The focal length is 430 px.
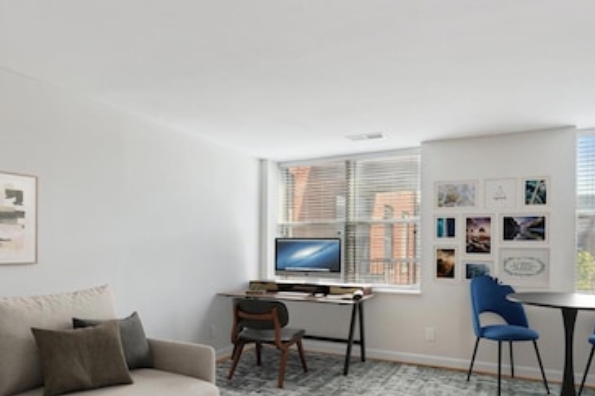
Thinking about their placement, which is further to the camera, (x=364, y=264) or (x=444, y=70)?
(x=364, y=264)

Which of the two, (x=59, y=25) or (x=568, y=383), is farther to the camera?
(x=568, y=383)

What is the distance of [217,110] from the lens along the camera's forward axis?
370cm

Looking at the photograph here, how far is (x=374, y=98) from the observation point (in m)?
3.34

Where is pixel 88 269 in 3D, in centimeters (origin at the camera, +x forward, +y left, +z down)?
(335, 158, 56)

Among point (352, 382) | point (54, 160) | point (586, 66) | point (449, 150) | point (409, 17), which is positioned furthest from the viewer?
point (449, 150)

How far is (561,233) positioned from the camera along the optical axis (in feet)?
13.1

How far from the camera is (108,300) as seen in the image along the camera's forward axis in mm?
2950

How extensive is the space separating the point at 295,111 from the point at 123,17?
1695mm

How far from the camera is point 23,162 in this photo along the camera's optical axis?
2965 millimetres

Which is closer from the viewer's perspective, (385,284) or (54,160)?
(54,160)

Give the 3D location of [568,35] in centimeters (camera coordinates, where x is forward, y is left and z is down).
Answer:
(228, -142, -85)

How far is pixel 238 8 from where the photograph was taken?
2.12 metres

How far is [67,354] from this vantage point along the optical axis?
2.33 m

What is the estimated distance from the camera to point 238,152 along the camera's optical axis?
526cm

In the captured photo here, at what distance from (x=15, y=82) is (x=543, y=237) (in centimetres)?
448

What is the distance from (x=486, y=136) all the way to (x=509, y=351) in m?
2.13

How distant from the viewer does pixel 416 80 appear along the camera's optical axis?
9.71ft

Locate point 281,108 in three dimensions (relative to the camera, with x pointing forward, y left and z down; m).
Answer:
(3.63, 0.12, -0.72)

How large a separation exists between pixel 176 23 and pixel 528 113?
2.89 m

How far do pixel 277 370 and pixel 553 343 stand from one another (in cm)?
264

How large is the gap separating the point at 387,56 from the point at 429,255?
2.62 m

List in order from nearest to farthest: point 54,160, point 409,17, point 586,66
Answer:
point 409,17 < point 586,66 < point 54,160
